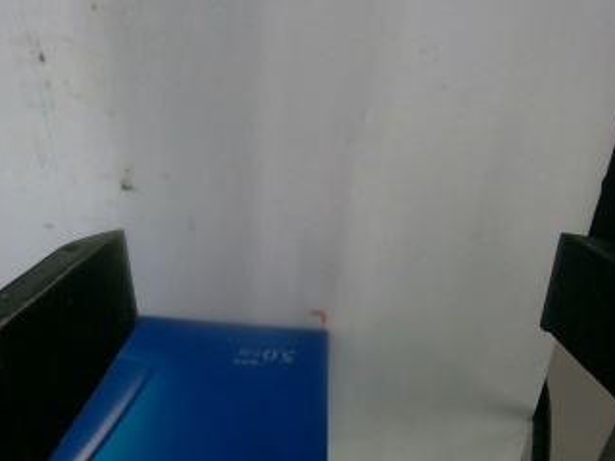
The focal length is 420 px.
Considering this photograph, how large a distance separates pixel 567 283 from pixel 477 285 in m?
0.163

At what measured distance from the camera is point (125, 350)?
232mm

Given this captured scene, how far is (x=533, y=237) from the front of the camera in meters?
0.233

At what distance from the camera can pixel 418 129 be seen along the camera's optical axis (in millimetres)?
214

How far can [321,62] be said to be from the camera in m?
0.204

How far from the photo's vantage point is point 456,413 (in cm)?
27.9

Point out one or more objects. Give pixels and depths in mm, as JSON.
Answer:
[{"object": "blue box", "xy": [204, 385], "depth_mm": 212}]

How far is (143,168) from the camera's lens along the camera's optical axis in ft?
0.747

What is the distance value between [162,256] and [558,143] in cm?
22.4

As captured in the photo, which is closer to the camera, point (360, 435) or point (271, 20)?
point (271, 20)

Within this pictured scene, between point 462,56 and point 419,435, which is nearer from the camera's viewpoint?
point 462,56

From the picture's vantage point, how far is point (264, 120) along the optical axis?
216mm

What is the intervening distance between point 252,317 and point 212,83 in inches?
5.47

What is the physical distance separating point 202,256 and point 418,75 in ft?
0.501

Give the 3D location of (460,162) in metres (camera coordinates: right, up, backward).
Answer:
(0.079, 0.036, -0.219)

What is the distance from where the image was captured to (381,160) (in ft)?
0.723

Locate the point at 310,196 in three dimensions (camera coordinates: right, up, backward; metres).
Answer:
(0.001, 0.018, -0.229)

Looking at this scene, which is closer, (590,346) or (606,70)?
(590,346)
